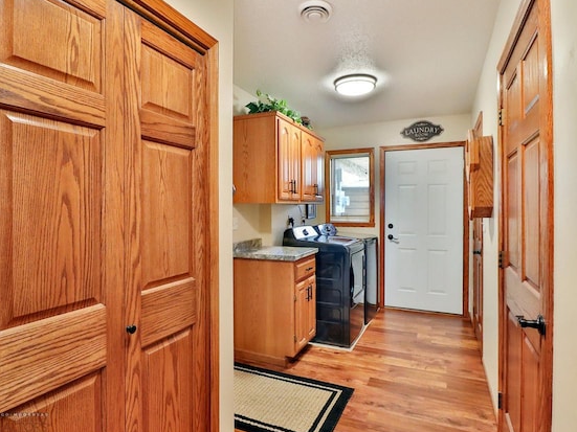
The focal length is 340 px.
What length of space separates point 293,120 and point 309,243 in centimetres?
117

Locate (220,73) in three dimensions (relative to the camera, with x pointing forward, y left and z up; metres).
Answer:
(1.59, 0.32, 0.66)

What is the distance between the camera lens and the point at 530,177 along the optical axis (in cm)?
126

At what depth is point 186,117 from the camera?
1.44 m

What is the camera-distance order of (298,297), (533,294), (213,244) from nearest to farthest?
(533,294), (213,244), (298,297)

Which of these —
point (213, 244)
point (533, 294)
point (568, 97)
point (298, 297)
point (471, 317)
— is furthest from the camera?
point (471, 317)

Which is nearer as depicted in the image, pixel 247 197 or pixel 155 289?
pixel 155 289

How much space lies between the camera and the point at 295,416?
2.08 meters

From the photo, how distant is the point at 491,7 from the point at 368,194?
2629mm

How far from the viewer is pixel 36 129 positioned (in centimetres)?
92

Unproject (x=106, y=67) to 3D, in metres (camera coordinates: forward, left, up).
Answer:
(1.09, 0.58, 0.48)

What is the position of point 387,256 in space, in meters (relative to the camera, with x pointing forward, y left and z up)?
(4.29, -1.23, -0.51)

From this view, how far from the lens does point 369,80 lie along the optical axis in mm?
2821

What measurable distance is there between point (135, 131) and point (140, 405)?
970 millimetres

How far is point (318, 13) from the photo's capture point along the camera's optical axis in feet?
6.24

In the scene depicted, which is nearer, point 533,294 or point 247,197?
point 533,294

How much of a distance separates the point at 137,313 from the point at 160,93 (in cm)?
82

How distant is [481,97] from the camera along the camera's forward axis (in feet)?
9.23

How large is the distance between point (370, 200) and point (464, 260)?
1.27 metres

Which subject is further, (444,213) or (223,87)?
(444,213)

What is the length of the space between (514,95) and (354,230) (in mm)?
2975

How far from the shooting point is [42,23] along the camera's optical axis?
93 centimetres

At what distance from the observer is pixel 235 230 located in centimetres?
306
